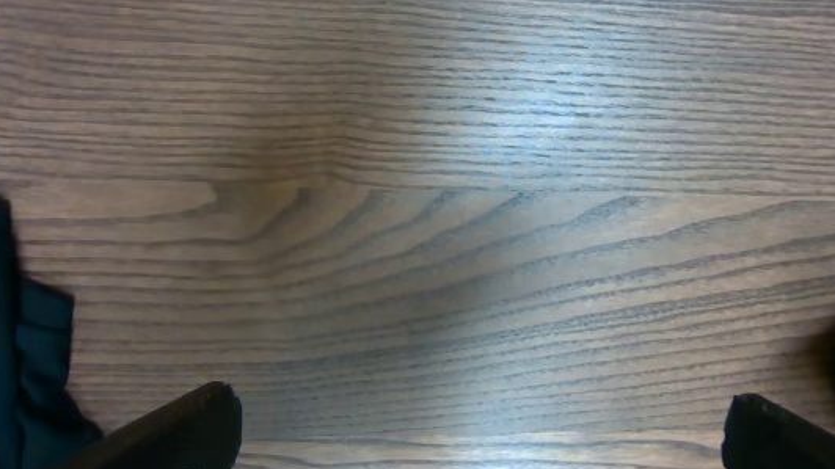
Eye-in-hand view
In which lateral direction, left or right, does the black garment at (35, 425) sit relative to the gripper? Left
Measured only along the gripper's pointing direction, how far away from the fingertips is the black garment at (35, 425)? ~8.6 cm
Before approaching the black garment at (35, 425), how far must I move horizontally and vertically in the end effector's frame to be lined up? Left by 19.2 cm, down by 9.7 cm
